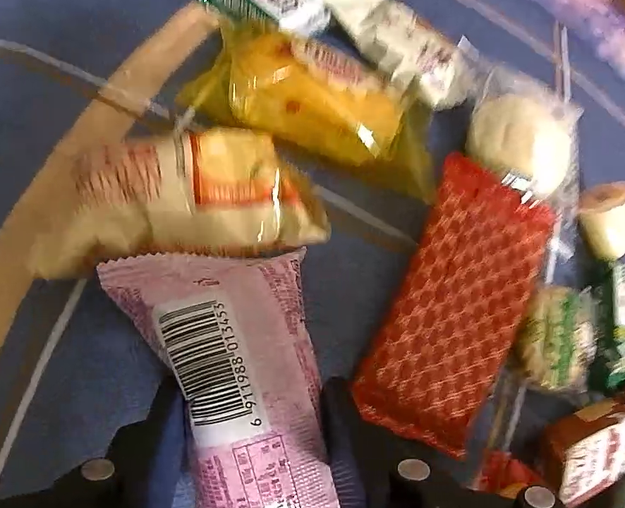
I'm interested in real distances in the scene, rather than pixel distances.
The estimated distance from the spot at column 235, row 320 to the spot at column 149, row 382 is 61 mm.
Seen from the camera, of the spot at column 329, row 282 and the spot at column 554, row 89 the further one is the spot at column 554, row 89.
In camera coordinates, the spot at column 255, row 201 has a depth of 140 mm.
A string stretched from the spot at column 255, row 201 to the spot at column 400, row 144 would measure 84 mm.
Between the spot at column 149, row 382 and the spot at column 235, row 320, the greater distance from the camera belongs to the spot at column 149, row 382.
